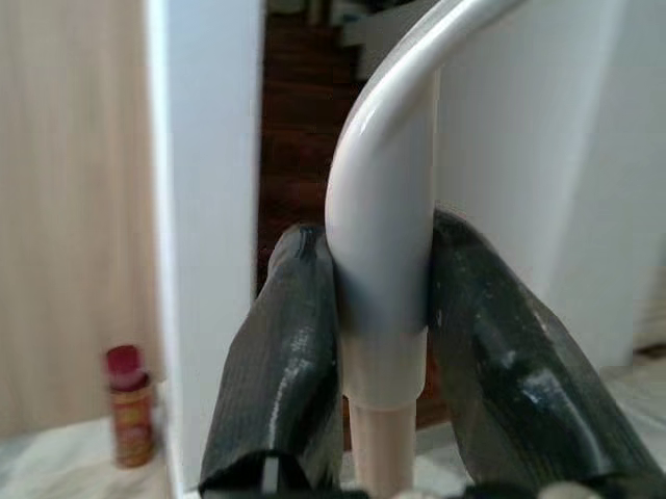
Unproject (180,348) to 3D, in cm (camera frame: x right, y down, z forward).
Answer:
(-28.9, 19.8, 79.2)

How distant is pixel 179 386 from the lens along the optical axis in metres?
0.809

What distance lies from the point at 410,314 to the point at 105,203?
1.021m

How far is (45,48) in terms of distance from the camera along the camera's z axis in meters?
0.856

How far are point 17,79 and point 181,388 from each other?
2.306 ft

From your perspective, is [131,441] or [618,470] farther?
[131,441]

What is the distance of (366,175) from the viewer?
7.0 centimetres

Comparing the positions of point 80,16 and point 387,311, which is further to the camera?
point 80,16

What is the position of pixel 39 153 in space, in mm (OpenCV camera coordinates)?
(-622, -191, 884)

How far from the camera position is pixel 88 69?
0.885m

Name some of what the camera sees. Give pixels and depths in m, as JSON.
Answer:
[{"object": "dustpan handle", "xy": [385, 250], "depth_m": 0.076}]

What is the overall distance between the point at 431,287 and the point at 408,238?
12 millimetres

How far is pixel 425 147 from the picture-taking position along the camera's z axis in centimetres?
7.0

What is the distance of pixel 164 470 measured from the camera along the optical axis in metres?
1.005

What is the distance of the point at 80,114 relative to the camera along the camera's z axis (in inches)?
35.14

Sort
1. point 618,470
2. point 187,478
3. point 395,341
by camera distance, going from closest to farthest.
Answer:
1. point 618,470
2. point 395,341
3. point 187,478

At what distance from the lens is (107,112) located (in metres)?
0.906

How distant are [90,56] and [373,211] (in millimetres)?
1038
